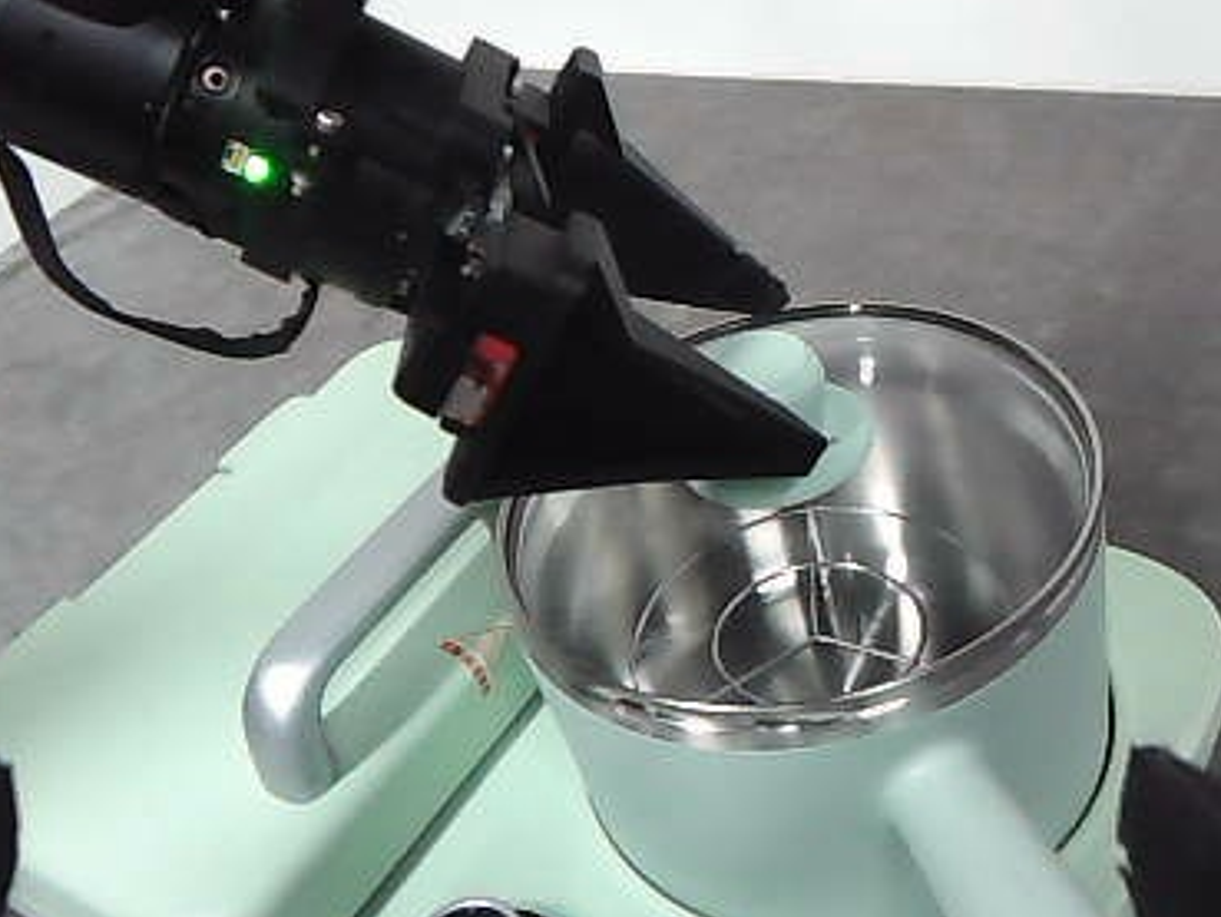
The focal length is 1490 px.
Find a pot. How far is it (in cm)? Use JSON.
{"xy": [904, 736], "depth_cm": 33.7}
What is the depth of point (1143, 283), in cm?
64.8
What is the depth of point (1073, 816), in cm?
39.1
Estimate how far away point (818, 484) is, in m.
0.355
